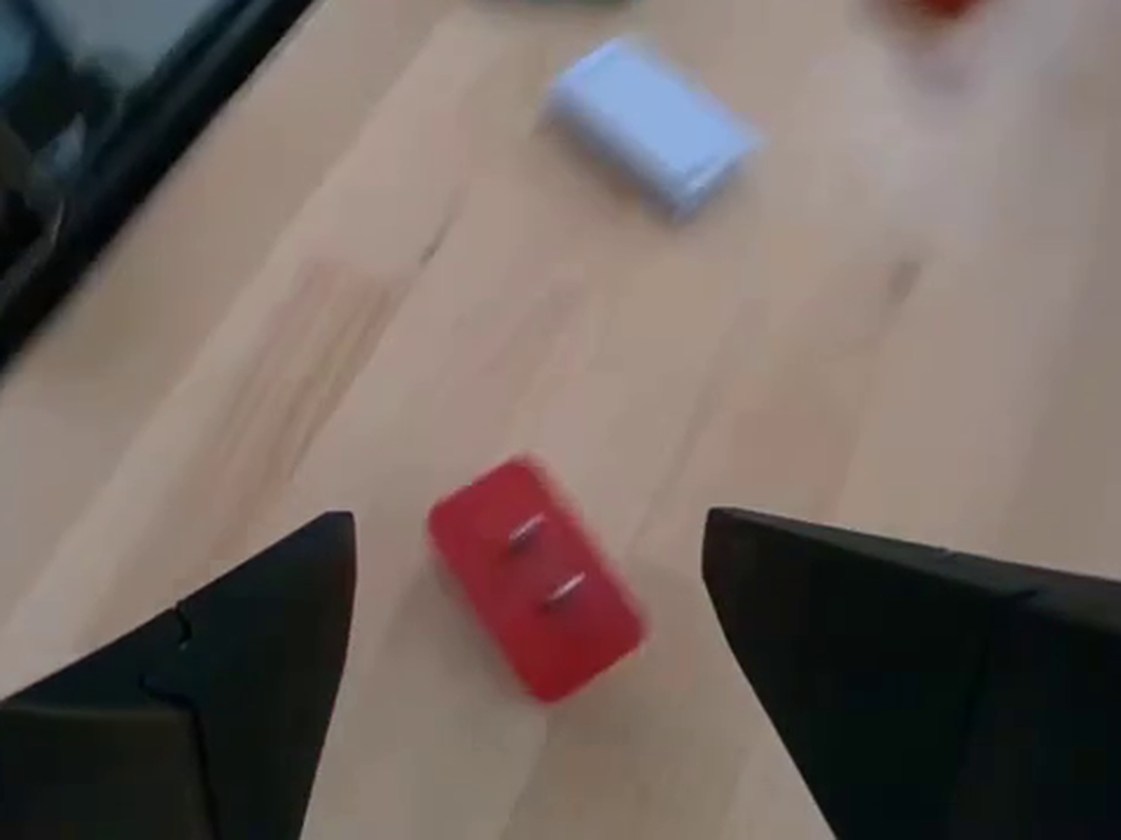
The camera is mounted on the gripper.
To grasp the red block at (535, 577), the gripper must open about 3 centimeters.
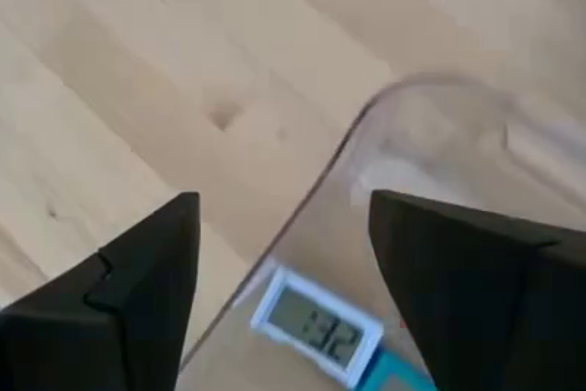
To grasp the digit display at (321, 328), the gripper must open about 4 centimeters.
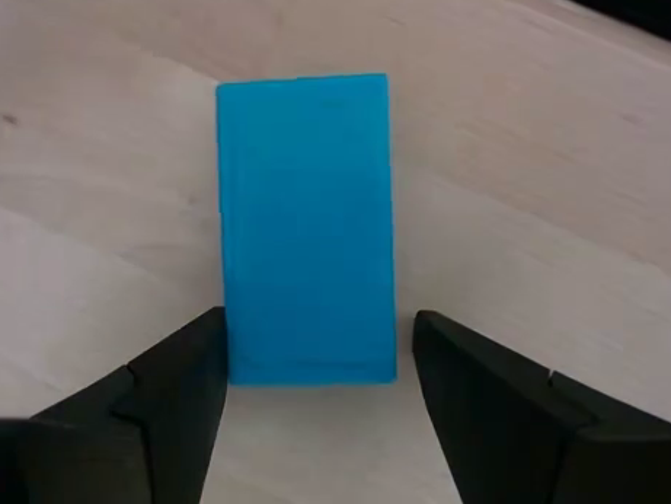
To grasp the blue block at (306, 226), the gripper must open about 3 centimeters.
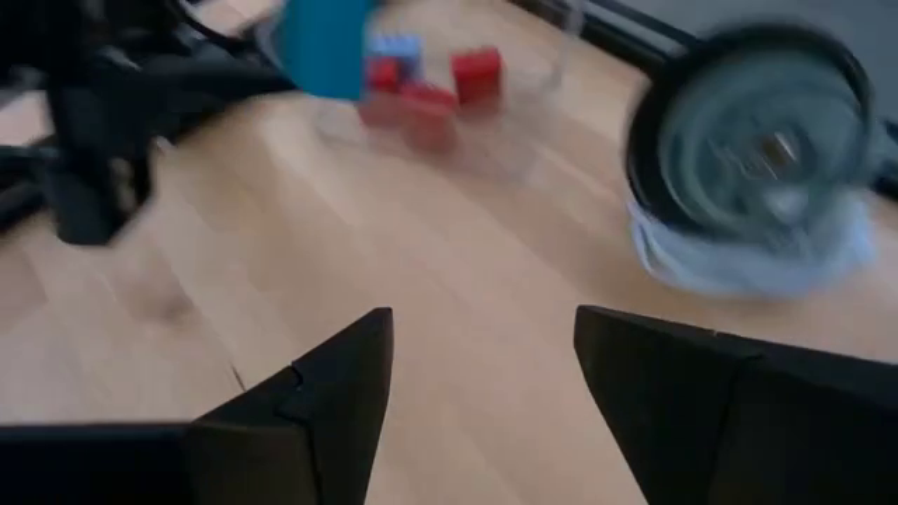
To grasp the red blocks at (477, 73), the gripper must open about 4 centimeters.
